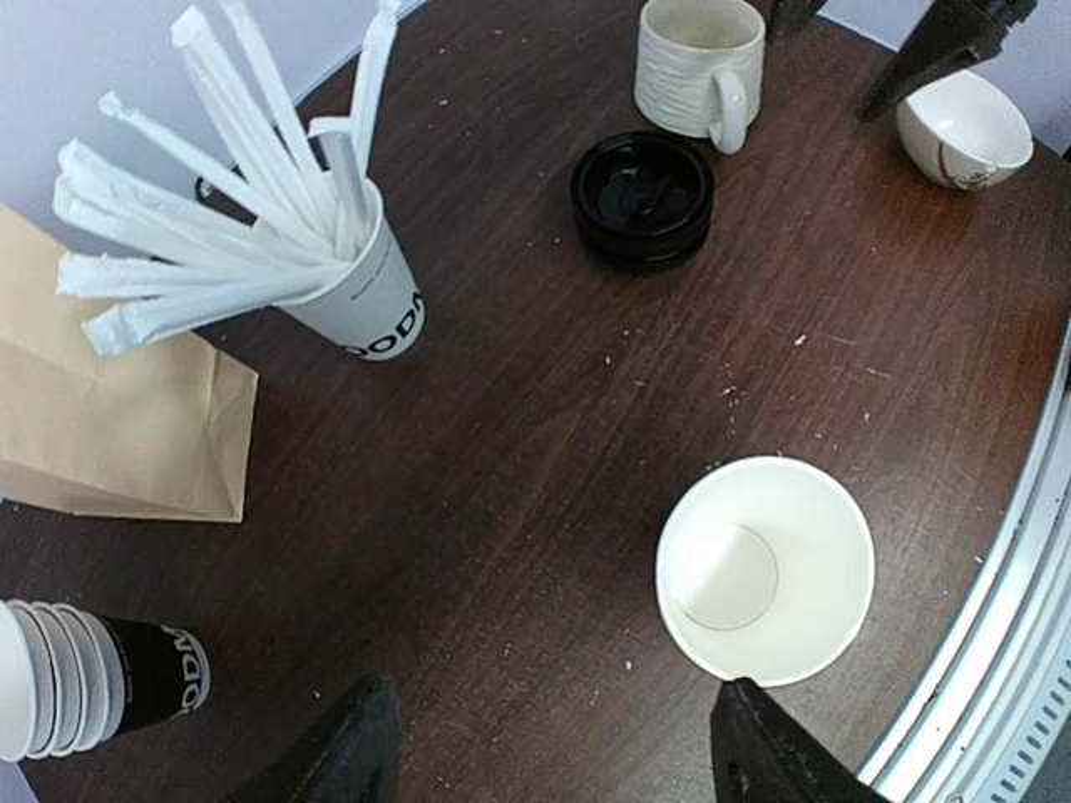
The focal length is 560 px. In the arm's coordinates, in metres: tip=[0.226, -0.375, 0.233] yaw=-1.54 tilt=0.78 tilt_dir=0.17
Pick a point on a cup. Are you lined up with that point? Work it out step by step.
Cup: at (763, 572)
Spot straight below the gripper: (607, 647)
Offset right in the image ~ 0.088 m
Offset up in the image ~ 0.037 m
Image right, in the arm's axes = (cos(yaw), sin(yaw)) = (cos(-1.54), sin(-1.54)) = (0.031, -1.000)
Image up, in the arm's axes = (-sin(yaw), cos(yaw)) = (1.000, 0.031)
Move = offset right * image right + offset up * image up = 0.088 * (0.031, -1.000) + 0.037 * (1.000, 0.031) = (0.040, -0.087) m
Target = tip + move = (0.226, -0.375) + (0.040, -0.087) = (0.266, -0.462) m
Distance to move = sqrt(0.040**2 + (-0.087)**2) = 0.096 m
Lined up (within 0.02 m)? 0.096 >= 0.02, so no
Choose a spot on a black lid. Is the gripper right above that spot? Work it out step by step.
Black lid: at (641, 191)
Spot straight below the gripper: (607, 647)
Offset right in the image ~ 0.032 m
Offset up in the image ~ 0.273 m
Image right, in the arm's axes = (cos(yaw), sin(yaw)) = (cos(-1.54), sin(-1.54)) = (0.031, -1.000)
Image up, in the arm's axes = (-sin(yaw), cos(yaw)) = (1.000, 0.031)
Move = offset right * image right + offset up * image up = 0.032 * (0.031, -1.000) + 0.273 * (1.000, 0.031) = (0.274, -0.024) m
Target = tip + move = (0.226, -0.375) + (0.274, -0.024) = (0.500, -0.399) m
Distance to move = sqrt(0.274**2 + (-0.024)**2) = 0.275 m
Lined up (within 0.02 m)? 0.275 >= 0.02, so no
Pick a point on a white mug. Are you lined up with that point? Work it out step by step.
White mug: at (712, 62)
Spot straight below the gripper: (607, 647)
Offset right in the image ~ 0.089 m
Offset up in the image ~ 0.352 m
Image right, in the arm's axes = (cos(yaw), sin(yaw)) = (cos(-1.54), sin(-1.54)) = (0.031, -1.000)
Image up, in the arm's axes = (-sin(yaw), cos(yaw)) = (1.000, 0.031)
Move = offset right * image right + offset up * image up = 0.089 * (0.031, -1.000) + 0.352 * (1.000, 0.031) = (0.355, -0.078) m
Target = tip + move = (0.226, -0.375) + (0.355, -0.078) = (0.581, -0.453) m
Distance to move = sqrt(0.355**2 + (-0.078)**2) = 0.363 m
Lined up (within 0.02 m)? 0.363 >= 0.02, so no
